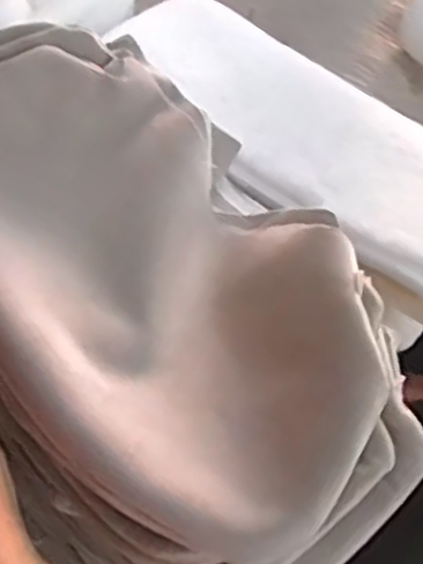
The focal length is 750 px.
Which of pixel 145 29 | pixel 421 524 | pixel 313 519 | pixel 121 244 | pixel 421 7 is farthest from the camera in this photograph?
pixel 421 524

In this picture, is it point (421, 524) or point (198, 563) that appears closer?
point (198, 563)

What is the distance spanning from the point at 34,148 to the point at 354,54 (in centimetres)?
58.3

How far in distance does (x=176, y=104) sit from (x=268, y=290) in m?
0.20

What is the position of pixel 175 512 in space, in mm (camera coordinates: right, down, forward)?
(-24, 141, 471)

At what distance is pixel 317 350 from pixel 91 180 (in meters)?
0.23

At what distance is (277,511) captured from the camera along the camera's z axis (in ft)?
1.55

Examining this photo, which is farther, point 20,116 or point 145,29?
point 145,29

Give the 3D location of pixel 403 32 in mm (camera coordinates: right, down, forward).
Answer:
(250, -331, 1036)

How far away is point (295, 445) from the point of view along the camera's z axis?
49.9 cm

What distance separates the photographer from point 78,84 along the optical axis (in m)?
0.63

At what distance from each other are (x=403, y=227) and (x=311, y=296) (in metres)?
0.22

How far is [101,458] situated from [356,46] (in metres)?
0.75

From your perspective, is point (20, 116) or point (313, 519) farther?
point (20, 116)

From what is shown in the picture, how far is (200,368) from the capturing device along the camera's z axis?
1.845ft

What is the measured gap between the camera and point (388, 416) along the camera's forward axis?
1.784 ft

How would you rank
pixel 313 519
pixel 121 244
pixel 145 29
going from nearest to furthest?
1. pixel 313 519
2. pixel 121 244
3. pixel 145 29

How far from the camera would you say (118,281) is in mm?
584

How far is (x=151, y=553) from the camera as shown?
506 millimetres

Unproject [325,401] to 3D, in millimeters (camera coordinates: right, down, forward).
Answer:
(70, 76, 500)

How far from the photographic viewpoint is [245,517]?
0.47 m

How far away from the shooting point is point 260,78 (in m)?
0.83

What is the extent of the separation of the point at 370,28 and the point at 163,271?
2.004 ft
